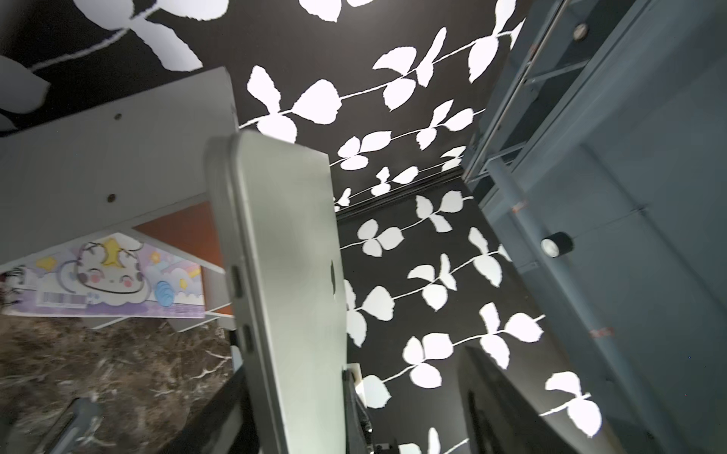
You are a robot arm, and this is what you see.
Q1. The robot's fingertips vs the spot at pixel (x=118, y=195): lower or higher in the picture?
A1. Lower

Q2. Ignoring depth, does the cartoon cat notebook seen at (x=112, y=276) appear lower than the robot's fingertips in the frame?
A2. No

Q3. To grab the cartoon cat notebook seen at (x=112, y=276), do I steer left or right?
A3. Left

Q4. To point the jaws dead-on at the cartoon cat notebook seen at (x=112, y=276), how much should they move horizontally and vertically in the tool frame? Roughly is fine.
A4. Left by 0.31 m and down by 0.12 m

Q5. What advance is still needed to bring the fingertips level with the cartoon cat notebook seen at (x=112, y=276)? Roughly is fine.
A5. ~0.20 m

